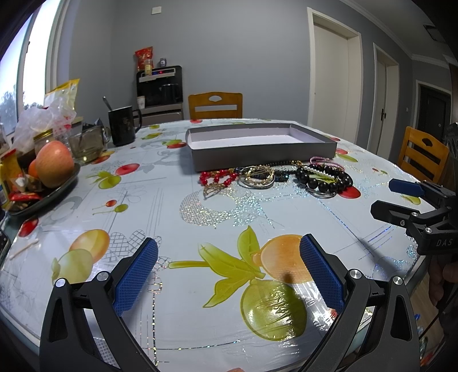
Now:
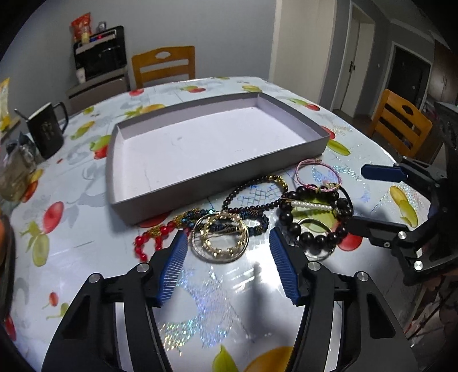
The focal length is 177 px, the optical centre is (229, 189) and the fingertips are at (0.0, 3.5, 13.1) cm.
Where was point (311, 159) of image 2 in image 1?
[323, 158]
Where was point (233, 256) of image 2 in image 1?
[264, 185]
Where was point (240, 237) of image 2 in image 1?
[270, 176]
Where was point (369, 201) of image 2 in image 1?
[367, 182]
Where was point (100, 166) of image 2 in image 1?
[172, 151]
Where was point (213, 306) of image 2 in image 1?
[247, 206]
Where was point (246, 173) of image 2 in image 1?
[276, 155]
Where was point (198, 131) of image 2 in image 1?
[246, 142]
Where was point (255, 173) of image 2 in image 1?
[282, 157]
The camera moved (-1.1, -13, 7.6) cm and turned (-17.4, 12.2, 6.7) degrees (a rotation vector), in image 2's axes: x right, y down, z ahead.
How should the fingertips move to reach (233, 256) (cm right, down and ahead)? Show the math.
Same point in image 1: (264, 185)
Lens distortion: small
Corrected for the turn = (264, 185) rotated by (17.4, -12.2, -6.7) degrees = (223, 128)
Disparity in y = 128 − 256 = -128 px
Pixels from centre = 128 − 189 = -61 px
Depth = (focal length × move down − pixels from centre × move ahead) ÷ disparity = (177 × (-13) − (-61) × 7.6) ÷ (-128) = (-2301 − (-463.6)) ÷ (-128) = -1837.4 ÷ (-128) = 14.4 cm
Right of the camera ≈ 0.4 cm
Down from the camera ≈ 5.8 cm
Offset = (right, down, depth) − fingertips = (0.4, 5.8, 14.4) − (0.0, 3.5, 13.1) = (0.4, 2.3, 1.3) cm
Between the fingers? no
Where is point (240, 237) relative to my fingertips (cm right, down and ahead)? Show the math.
Same point in image 1: (270, 176)
Lens distortion: small
Corrected for the turn = (270, 176) rotated by (17.4, -12.2, -6.7) degrees = (228, 117)
Disparity in y = 117 − 237 = -120 px
Pixels from centre = 117 − 189 = -72 px
Depth = (focal length × move down − pixels from centre × move ahead) ÷ disparity = (177 × (-13) − (-72) × 7.6) ÷ (-120) = (-2301 − (-547.2)) ÷ (-120) = -1753.8 ÷ (-120) = 14.6 cm
Right of the camera = (x − centre x) × depth ÷ focal length = (240 − 229) × 14.6 ÷ 177 = 0.9 cm
Down from the camera = (y − centre y) × depth ÷ focal length = (237 − 189) × 14.6 ÷ 177 = 4.0 cm
Offset = (right, down, depth) − fingertips = (0.9, 4.0, 14.6) − (0.0, 3.5, 13.1) = (0.9, 0.5, 1.5) cm
Between the fingers? maybe
